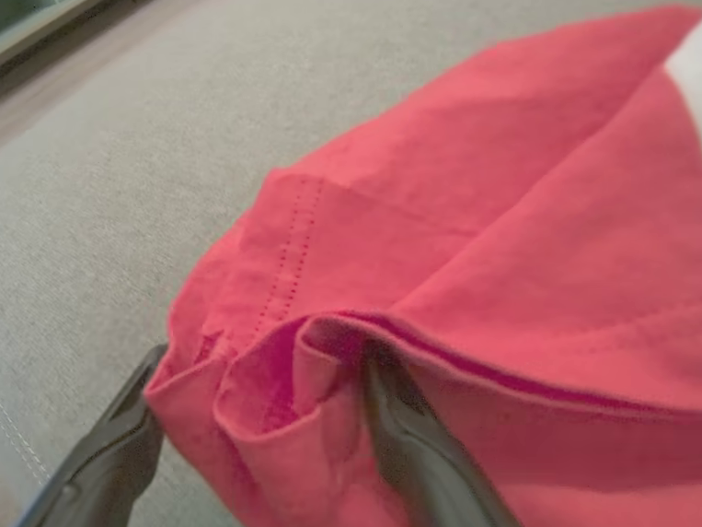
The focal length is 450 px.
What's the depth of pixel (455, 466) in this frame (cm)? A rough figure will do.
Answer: 7cm
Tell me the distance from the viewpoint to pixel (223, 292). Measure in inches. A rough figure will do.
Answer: 4in
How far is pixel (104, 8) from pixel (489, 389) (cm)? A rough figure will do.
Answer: 256cm
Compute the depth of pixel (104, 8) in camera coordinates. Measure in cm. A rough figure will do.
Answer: 203cm
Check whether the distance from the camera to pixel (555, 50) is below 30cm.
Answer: yep
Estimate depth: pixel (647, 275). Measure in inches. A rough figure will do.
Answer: 4in
